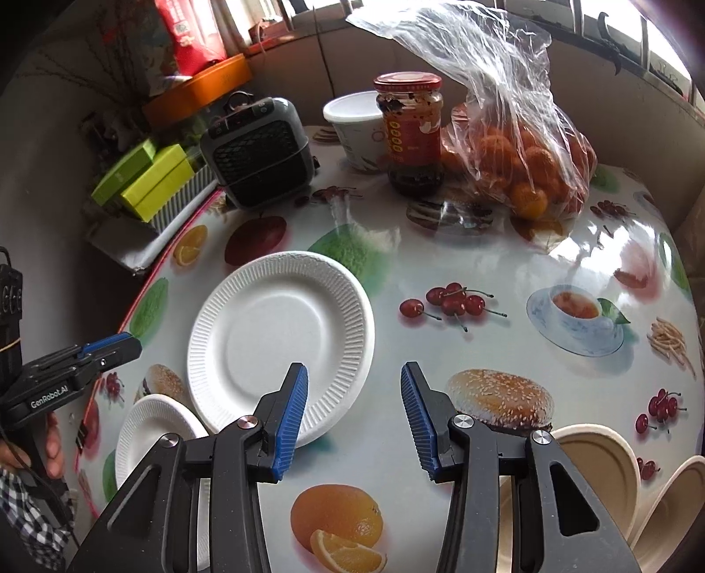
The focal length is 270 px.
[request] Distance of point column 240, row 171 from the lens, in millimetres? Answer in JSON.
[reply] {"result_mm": 270}
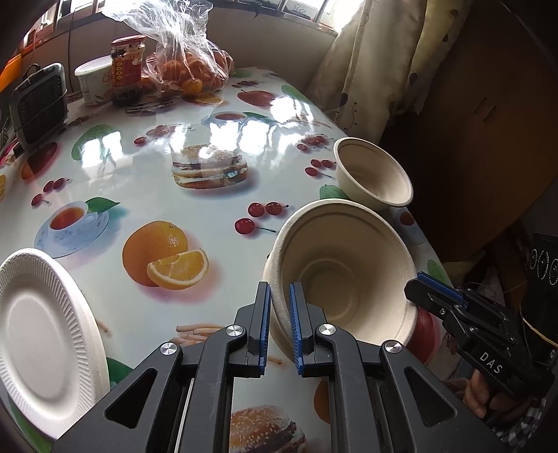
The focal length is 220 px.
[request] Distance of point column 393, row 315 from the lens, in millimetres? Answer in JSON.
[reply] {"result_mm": 153}
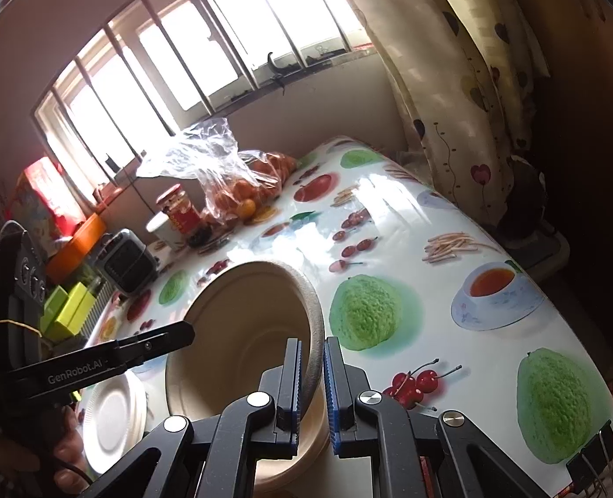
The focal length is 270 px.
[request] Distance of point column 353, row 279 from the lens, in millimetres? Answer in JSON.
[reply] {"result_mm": 288}
